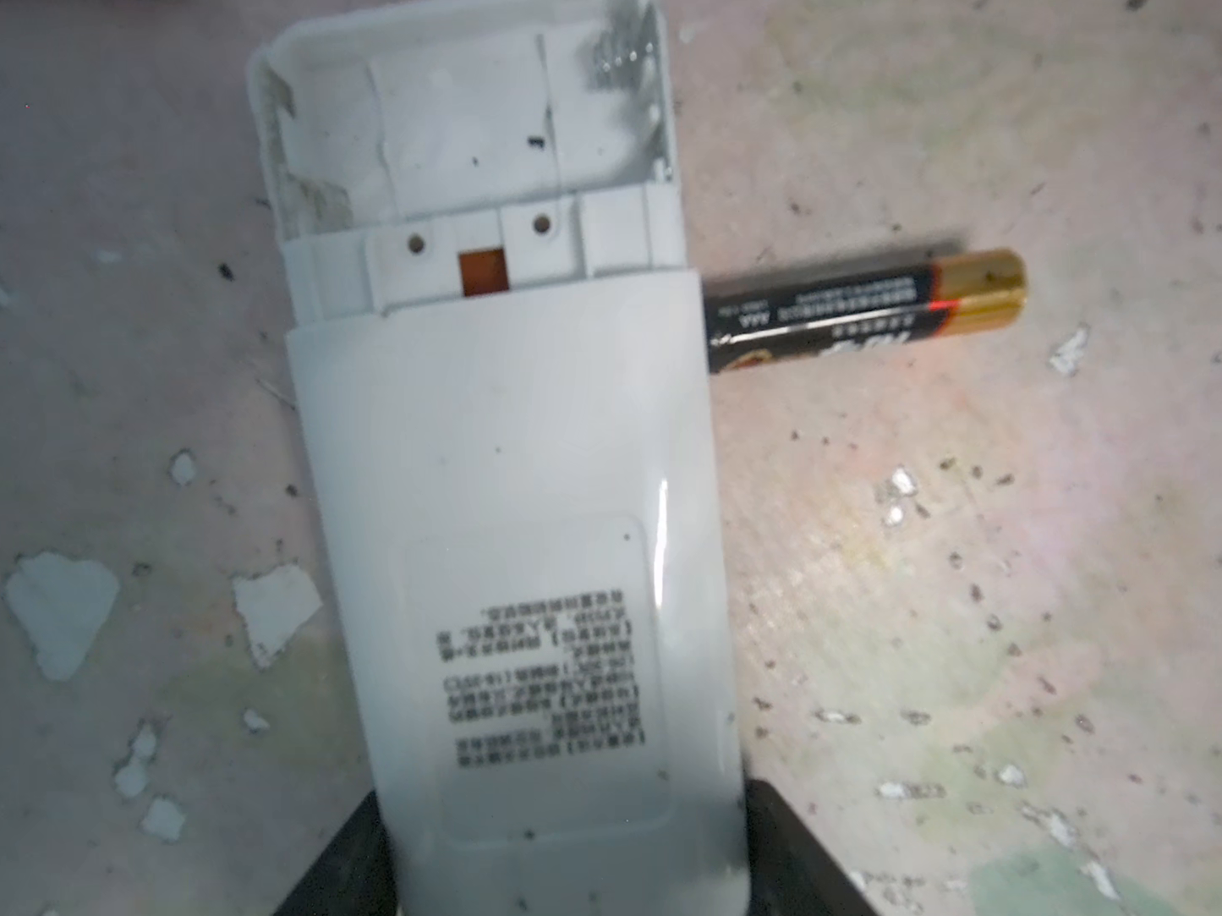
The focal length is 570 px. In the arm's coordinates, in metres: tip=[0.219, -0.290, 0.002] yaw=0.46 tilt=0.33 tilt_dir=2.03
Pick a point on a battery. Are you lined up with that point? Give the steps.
Battery: pixel (863, 309)
Going straight down, the gripper lands at: (560, 810)
Gap right in the picture: about 0.041 m
Gap up in the picture: about 0.074 m
Picture right, in the arm's axes = (cos(yaw), sin(yaw)) = (cos(0.46), sin(0.46)) = (0.896, 0.444)
Picture up, in the arm's axes = (-sin(yaw), cos(yaw)) = (-0.444, 0.896)
Move = gap right * picture right + gap up * picture up = 0.041 * (0.896, 0.444) + 0.074 * (-0.444, 0.896) = (0.004, 0.085) m
New position = tip + move = (0.219, -0.290) + (0.004, 0.085) = (0.223, -0.205) m
Distance to move = sqrt(0.004^2 + 0.085^2) = 0.085 m
Lined up (within 0.02 m)? 0.085 >= 0.02, so no
